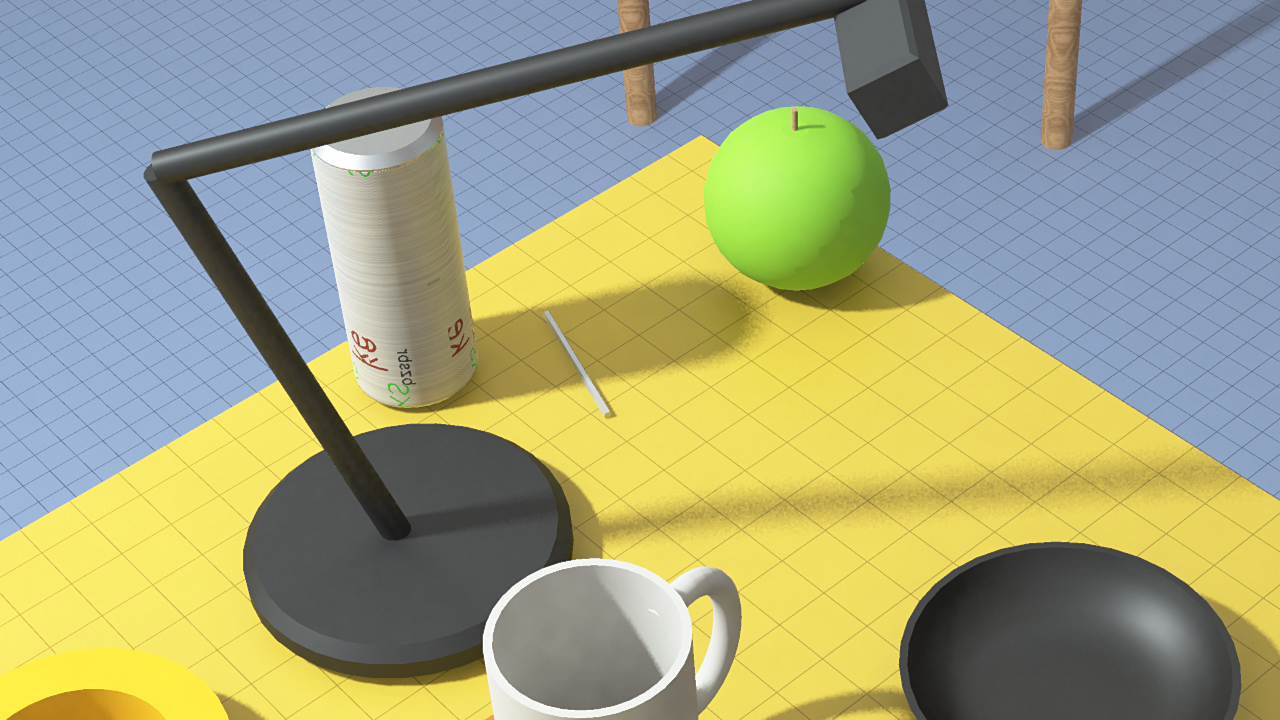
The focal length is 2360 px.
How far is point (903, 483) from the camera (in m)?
0.947
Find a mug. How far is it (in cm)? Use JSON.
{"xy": [607, 643], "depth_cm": 81.6}
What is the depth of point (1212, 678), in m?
0.844
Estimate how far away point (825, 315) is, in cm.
102.6
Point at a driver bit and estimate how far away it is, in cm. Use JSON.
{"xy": [577, 365], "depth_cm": 100.7}
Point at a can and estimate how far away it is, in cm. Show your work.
Position in the image: (398, 260)
Edge pixels: (336, 280), (462, 255)
Size in the image = sqrt((462 - 336)^2 + (280 - 255)^2) = 128 px
Physical size: about 5.2 cm
Distance = focal length * physical size / size in the image = 2360 * 5.2 / 128 = 95.9 cm
